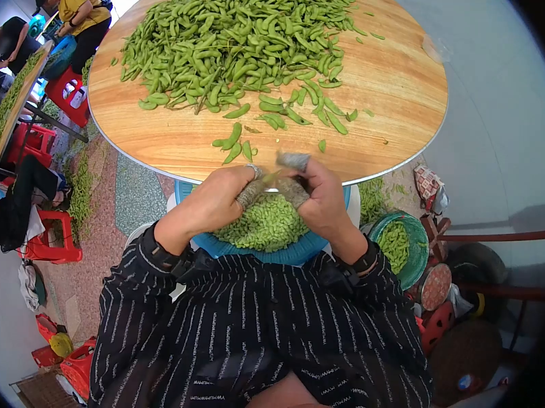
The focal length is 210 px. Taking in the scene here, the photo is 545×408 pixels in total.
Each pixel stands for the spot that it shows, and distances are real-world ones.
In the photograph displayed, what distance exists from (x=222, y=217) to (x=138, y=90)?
0.36 m

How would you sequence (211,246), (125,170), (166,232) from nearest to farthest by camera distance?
(166,232) < (211,246) < (125,170)

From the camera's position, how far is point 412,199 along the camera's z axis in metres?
1.07

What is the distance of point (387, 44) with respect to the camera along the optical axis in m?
0.36

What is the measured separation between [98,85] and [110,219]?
98.0 cm

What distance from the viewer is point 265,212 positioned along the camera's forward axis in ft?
1.83

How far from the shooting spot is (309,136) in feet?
1.07

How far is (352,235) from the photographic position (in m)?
0.24

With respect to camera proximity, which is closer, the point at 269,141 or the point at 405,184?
the point at 269,141

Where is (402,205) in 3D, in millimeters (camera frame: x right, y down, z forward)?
(775, 17, 1063)

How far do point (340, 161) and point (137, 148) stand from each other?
0.36m

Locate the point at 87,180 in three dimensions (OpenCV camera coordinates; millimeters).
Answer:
(-1304, -157, 1046)

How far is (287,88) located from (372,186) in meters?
0.92

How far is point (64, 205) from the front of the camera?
2.926ft

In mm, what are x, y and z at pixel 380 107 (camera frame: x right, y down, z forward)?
(216, -185, 337)

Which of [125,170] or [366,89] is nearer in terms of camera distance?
[366,89]

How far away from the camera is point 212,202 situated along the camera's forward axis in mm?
220

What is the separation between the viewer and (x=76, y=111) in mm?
1088

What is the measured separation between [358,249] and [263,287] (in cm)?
14.1

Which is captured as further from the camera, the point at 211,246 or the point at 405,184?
the point at 405,184

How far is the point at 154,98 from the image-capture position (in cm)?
31.8

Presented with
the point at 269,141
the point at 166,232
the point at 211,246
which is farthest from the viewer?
the point at 211,246

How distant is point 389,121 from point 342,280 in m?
0.30
